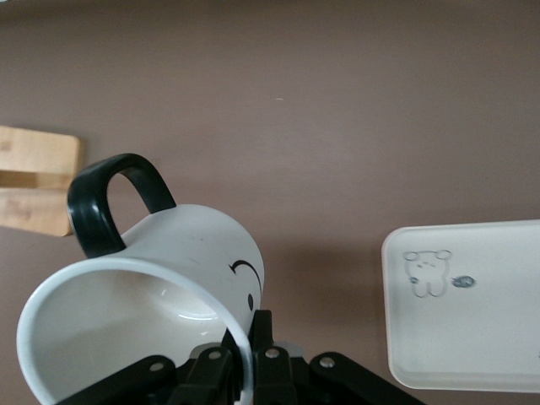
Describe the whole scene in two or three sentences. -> A black gripper is holding a white mug by its rim, tilted so that its open mouth is visible, above a plain brownish surface. The mug has a dark handle and black face-like markings on its side. A pale rectangular tray with a small bear drawing is on the right, and part of a light wooden object is on the left.
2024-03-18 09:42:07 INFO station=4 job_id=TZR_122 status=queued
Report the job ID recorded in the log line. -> The job ID is TZR_122.
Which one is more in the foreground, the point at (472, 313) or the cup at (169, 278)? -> The cup.
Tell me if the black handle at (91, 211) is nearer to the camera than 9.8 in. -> Yes.
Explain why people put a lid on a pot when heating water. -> A lid traps heat and steam, so the water boils faster and uses less energy.
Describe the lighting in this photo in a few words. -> Dim and soft, with faint shadows.
